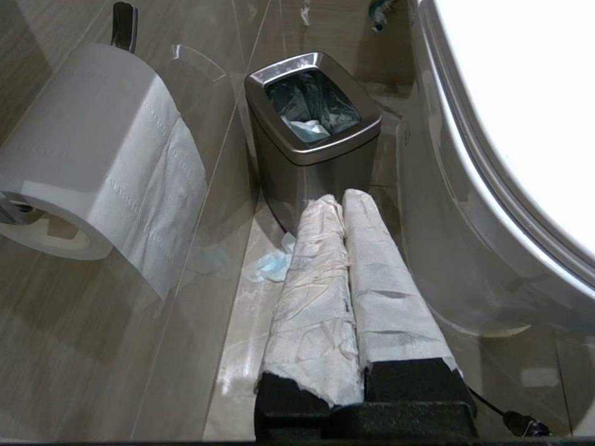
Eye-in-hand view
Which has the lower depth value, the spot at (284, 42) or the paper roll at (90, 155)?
The paper roll at (90, 155)
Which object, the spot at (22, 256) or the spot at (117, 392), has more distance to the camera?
The spot at (117, 392)
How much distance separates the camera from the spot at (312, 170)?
62.0 cm
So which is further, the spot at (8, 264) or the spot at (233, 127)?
The spot at (233, 127)
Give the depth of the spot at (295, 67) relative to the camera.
70.1 cm
